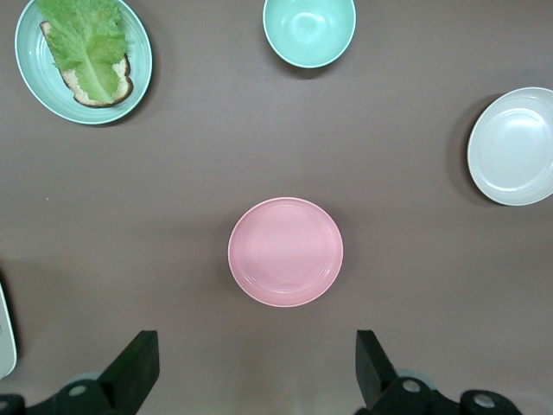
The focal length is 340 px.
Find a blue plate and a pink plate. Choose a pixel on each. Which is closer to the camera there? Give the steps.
Blue plate: at (309, 32), depth ≈ 52.6 cm
Pink plate: at (285, 244), depth ≈ 59.4 cm
Comparison: 52.6 < 59.4
Answer: blue plate
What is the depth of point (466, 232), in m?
0.604
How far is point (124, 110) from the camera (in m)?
0.531
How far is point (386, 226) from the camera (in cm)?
59.6
